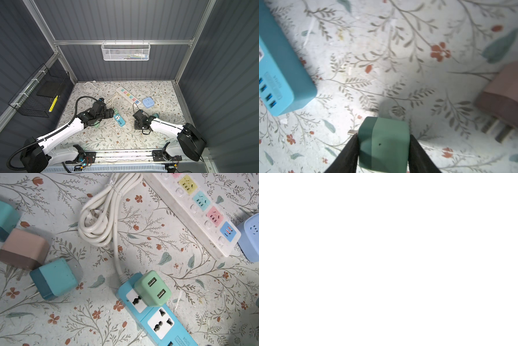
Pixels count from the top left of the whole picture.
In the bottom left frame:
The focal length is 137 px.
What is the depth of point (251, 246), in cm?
31.4
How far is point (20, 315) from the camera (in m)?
0.185
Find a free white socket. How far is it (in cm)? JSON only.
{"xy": [160, 322], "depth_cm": 21.6}
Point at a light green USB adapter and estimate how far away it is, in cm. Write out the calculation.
Pixel: (151, 289)
Edge pixels: (142, 276), (163, 304)
Span in the image = √((163 − 142)² + (304 − 276)²) = 35 px
Actual span ≈ 4.2 cm
Depth = focal length × actual span ÷ span in the image = 137 × 4.2 ÷ 35 = 16.4 cm
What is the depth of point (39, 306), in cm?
19.3
